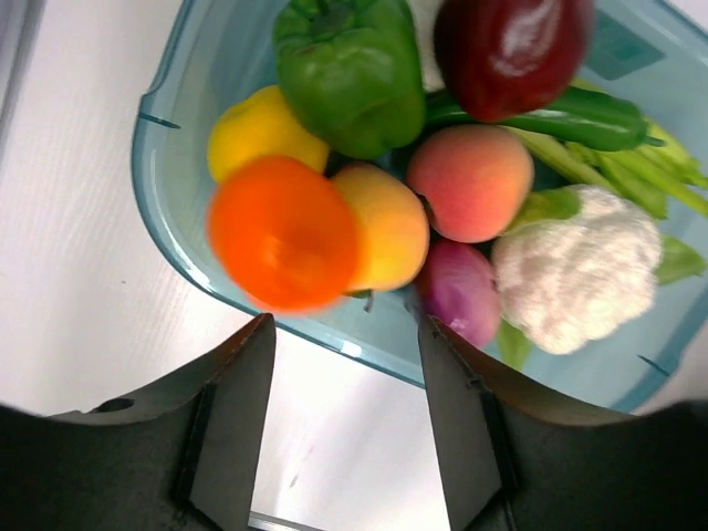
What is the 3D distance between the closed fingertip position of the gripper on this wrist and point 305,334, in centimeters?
11.3

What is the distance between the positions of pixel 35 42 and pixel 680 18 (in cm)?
38.3

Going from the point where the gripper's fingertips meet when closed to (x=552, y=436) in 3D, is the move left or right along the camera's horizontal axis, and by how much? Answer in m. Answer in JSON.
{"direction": "right", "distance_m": 0.027}

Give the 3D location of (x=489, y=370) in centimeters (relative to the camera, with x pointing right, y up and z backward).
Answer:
(3.0, -2.2, -9.6)

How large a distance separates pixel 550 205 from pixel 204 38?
0.215 meters

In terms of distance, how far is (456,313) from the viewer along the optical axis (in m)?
0.273

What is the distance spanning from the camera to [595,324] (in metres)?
0.278

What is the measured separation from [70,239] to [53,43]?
0.129 m

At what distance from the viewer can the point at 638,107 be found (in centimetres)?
28.7

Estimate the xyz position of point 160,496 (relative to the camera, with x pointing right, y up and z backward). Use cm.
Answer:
(-2.8, -3.3, -6.2)

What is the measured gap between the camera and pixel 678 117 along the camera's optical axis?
278mm

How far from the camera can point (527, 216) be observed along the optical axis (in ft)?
0.870

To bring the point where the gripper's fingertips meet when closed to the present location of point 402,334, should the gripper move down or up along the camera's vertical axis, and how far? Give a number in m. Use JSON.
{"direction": "down", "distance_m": 0.025}

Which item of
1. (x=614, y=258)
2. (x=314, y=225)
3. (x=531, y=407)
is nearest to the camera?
(x=531, y=407)

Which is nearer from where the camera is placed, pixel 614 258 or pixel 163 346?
pixel 614 258

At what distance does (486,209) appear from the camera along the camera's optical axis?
0.849ft

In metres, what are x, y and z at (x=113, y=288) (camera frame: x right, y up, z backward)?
(-0.181, -0.014, -0.320)

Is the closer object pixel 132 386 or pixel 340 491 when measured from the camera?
pixel 132 386

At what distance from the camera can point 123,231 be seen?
1.019 ft

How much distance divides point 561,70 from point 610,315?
15.7 centimetres

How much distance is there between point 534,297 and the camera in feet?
0.925

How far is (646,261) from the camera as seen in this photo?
0.278 metres

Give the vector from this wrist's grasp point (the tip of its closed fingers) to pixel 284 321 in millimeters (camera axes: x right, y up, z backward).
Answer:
(-40, -11, -105)

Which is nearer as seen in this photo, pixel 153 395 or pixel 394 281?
pixel 153 395

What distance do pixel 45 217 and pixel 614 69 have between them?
394 millimetres

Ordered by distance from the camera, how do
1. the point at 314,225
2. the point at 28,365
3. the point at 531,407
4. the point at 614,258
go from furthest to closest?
the point at 28,365, the point at 614,258, the point at 314,225, the point at 531,407

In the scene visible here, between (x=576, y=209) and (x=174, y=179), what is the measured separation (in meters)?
0.231
